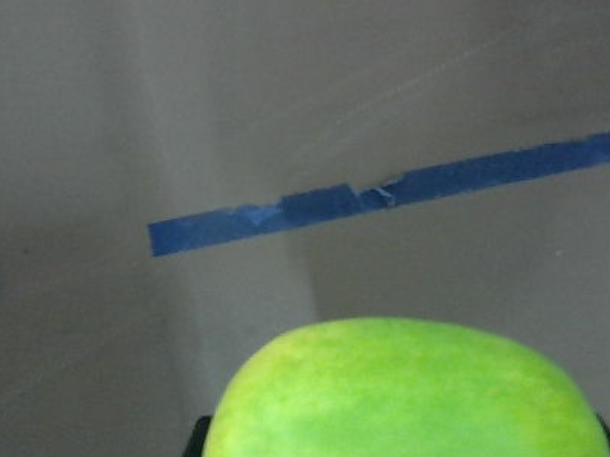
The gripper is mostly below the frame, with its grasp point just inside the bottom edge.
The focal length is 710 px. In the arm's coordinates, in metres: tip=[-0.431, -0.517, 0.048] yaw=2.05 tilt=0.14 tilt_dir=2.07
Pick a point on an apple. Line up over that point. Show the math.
Apple: at (364, 434)
Where the gripper would land: (356, 356)
Offset right in the image ≈ -0.010 m
Offset up in the image ≈ 0.017 m (measured parallel to the ground, though from here the point appears below the landing spot)
Image right, in the arm's axes = (cos(yaw), sin(yaw)) = (cos(2.05), sin(2.05)) = (-0.461, 0.887)
Image up, in the arm's axes = (-sin(yaw), cos(yaw)) = (-0.887, -0.461)
Move = offset right × image right + offset up × image up = -0.010 × (-0.461, 0.887) + 0.017 × (-0.887, -0.461) = (-0.010, -0.017) m
Goal = tip + move = (-0.431, -0.517) + (-0.010, -0.017) = (-0.441, -0.534) m
Distance to move = √((-0.010)² + (-0.017)²) = 0.01972 m
Lined up already (within 0.02 m)? 0.01972 < 0.02, so yes
